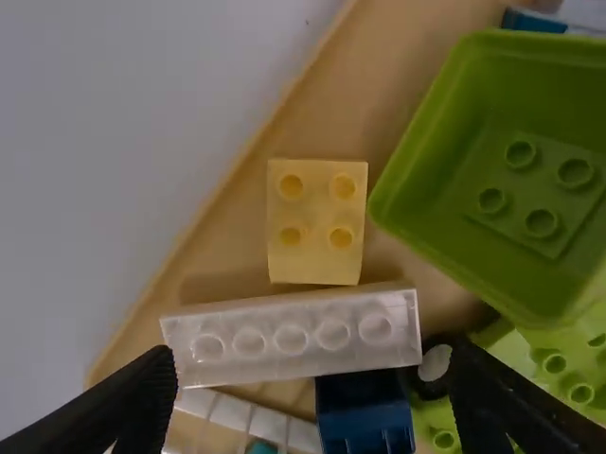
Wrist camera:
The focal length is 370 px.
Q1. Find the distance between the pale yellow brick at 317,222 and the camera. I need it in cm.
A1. 13.1

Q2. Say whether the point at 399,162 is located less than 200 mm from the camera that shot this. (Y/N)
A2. Y

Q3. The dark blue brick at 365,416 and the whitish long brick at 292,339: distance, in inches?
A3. 1.5

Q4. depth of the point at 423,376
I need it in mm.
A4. 142

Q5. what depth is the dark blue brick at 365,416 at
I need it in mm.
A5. 129

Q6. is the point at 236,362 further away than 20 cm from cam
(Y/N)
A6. N

